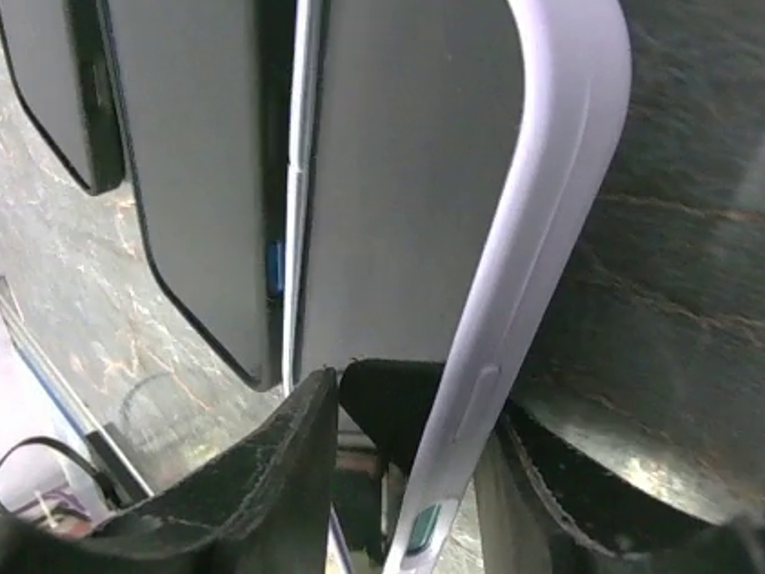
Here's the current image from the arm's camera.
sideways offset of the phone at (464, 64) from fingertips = 0.9 centimeters right
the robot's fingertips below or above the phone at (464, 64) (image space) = below
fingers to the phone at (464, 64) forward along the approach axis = 0.6 centimeters
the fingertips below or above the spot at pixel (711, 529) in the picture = above
